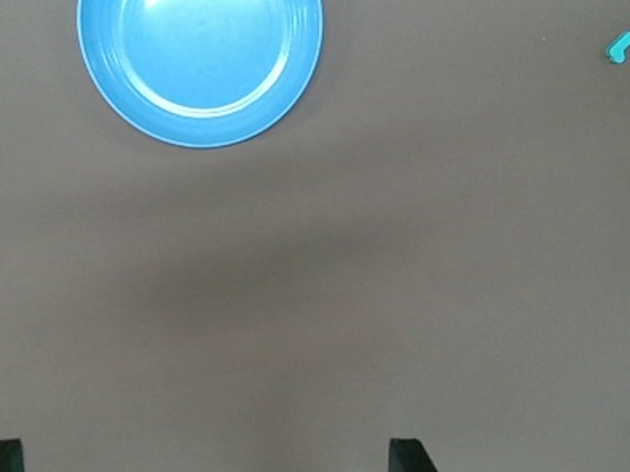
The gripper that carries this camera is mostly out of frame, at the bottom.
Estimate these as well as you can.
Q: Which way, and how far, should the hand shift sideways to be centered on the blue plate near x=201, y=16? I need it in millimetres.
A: 28 millimetres to the left, roughly.
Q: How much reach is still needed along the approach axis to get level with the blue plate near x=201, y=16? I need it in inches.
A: 14.5 inches in the pointing direction.
